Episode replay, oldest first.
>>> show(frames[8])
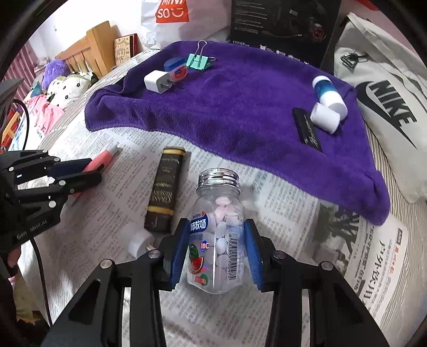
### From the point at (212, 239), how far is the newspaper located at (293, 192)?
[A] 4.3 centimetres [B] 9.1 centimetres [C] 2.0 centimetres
B

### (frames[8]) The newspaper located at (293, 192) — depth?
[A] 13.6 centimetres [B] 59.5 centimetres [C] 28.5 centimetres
A

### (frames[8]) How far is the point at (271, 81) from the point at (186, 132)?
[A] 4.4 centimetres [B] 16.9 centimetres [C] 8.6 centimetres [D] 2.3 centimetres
B

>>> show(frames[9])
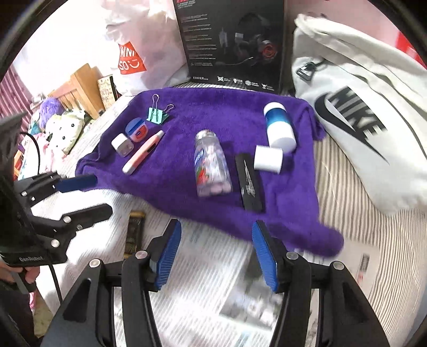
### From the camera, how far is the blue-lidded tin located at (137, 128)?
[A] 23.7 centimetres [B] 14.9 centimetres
A

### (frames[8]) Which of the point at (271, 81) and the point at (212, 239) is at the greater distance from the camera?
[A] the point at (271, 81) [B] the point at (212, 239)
A

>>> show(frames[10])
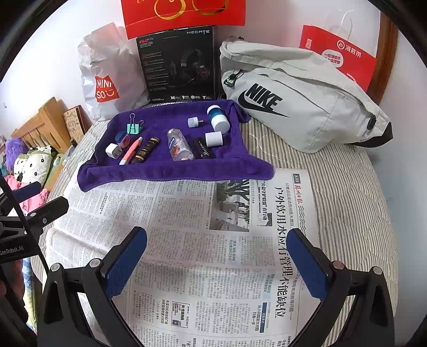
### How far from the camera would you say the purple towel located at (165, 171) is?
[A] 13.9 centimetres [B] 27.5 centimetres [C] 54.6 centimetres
B

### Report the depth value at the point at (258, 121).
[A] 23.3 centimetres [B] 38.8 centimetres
B

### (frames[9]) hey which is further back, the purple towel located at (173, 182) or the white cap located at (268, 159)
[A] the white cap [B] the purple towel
B

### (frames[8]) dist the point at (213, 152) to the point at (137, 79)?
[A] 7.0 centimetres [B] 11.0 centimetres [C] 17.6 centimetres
C

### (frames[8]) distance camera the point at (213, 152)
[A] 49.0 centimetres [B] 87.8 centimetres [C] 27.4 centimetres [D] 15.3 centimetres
D

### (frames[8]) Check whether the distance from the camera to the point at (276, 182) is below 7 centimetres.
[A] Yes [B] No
B

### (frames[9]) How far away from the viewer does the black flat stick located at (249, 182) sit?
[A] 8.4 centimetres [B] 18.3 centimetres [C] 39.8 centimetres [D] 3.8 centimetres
B

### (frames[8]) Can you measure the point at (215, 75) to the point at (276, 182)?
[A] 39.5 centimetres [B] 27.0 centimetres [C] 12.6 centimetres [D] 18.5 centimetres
D

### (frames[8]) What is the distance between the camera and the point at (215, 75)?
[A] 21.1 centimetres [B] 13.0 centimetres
A

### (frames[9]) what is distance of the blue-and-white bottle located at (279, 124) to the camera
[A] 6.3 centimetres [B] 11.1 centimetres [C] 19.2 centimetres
C

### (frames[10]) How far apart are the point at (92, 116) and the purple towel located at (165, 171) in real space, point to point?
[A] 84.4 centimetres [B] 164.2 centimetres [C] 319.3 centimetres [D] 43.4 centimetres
D

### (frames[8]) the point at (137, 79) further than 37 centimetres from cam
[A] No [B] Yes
A

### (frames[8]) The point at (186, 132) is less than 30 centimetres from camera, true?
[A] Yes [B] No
A

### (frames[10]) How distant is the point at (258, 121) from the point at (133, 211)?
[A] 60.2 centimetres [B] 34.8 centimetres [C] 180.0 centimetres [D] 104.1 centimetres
B

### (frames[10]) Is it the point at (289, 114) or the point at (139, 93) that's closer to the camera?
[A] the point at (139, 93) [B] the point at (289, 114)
B

